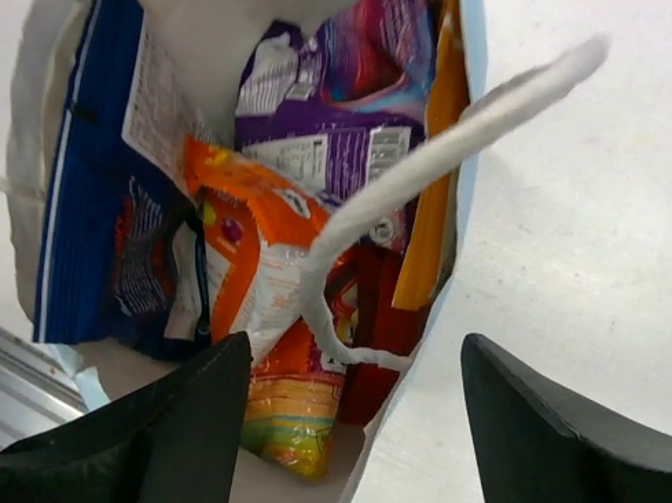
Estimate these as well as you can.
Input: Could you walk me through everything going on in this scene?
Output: An open white bag with a pale handle holds a jumble of shiny packets in blue, purple, orange, red and yellow. It rests on a white surface, with a strip of metallic-looking edging at the lower left. Two dark gripper fingers reach in from the bottom of the view.
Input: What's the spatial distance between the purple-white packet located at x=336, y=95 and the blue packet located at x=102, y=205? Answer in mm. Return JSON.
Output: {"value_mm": 119}
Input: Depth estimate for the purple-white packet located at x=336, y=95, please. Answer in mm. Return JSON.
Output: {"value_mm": 259}
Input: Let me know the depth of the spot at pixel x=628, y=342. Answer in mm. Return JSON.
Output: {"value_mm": 389}
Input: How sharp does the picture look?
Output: Rather soft and slightly blurry
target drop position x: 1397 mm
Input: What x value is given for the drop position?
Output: The drop position's x value is 1397 mm.
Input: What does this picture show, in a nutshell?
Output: It shows a gripper's view down into an open white bag filled with colourful packets.
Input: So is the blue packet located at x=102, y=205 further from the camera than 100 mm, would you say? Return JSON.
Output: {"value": true}
